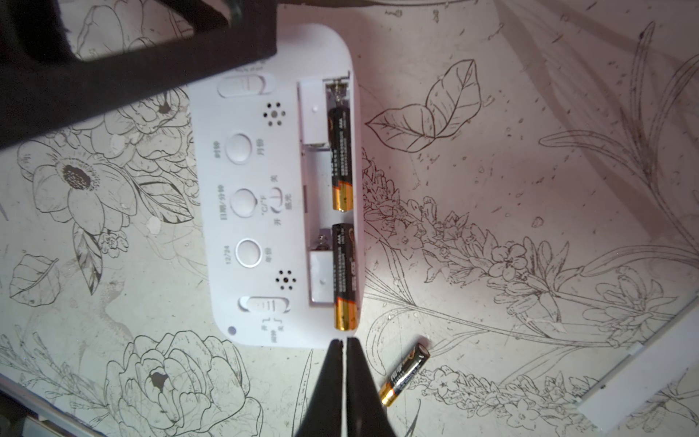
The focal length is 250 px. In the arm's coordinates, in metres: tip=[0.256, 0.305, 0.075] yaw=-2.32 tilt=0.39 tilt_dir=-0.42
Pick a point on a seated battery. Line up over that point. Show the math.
Seated battery: pixel (344, 279)
Where the gripper would land: (350, 327)
Error right in the image ≈ -0.003 m
Error up in the image ≈ 0.021 m
Image right, in the arm's axes = (cos(yaw), sin(yaw)) = (cos(-2.32), sin(-2.32)) = (-0.681, -0.732)
Image up, in the arm's axes = (-sin(yaw), cos(yaw)) = (0.732, -0.681)
Move = error right × image right + error up × image up = -0.003 × (-0.681, -0.732) + 0.021 × (0.732, -0.681) = (0.017, -0.012) m
Target = tip + move = (0.256, 0.305) + (0.017, -0.012) = (0.273, 0.293) m
Length of the move = √(0.017² + (-0.012)²) = 0.021 m
Lined up before the move (within 0.02 m)? 0.021 ≥ 0.02, so no
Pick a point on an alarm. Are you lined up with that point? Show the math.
Alarm: pixel (264, 180)
Where the gripper would land: (350, 327)
Error right in the image ≈ -0.039 m
Error up in the image ≈ 0.062 m
Image right, in the arm's axes = (cos(yaw), sin(yaw)) = (cos(-2.32), sin(-2.32)) = (-0.681, -0.732)
Image up, in the arm's axes = (-sin(yaw), cos(yaw)) = (0.732, -0.681)
Move = error right × image right + error up × image up = -0.039 × (-0.681, -0.732) + 0.062 × (0.732, -0.681) = (0.072, -0.014) m
Target = tip + move = (0.256, 0.305) + (0.072, -0.014) = (0.328, 0.291) m
Length of the move = √(0.072² + (-0.014)²) = 0.073 m
Lined up (within 0.02 m)? 0.073 ≥ 0.02, so no
